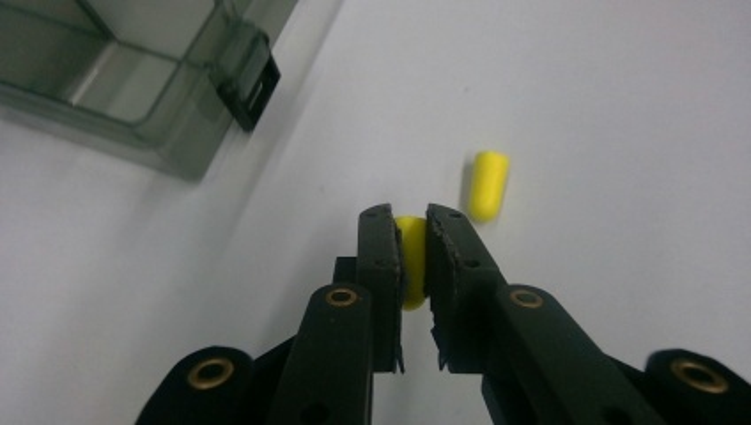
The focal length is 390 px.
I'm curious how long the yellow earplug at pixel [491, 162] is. Around 25 mm long.
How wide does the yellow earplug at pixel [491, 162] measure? Probably around 12 mm.
